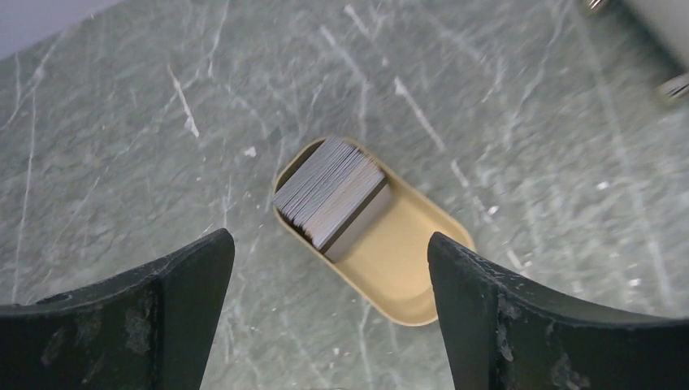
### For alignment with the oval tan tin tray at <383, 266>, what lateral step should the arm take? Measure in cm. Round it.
right by 4

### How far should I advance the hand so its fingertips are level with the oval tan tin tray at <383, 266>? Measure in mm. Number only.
85

